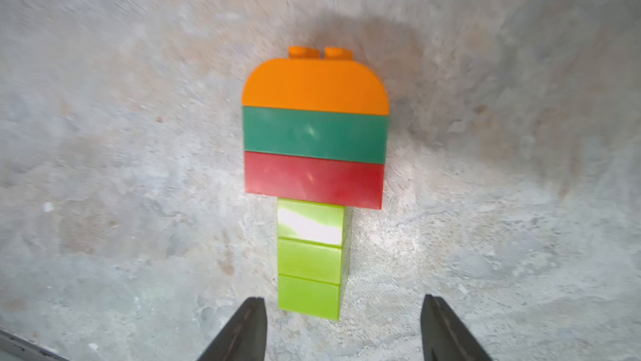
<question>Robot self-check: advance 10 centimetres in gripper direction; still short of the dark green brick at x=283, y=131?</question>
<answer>nope</answer>
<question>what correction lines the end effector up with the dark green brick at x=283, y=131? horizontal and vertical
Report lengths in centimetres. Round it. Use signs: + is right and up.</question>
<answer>-3, 4</answer>
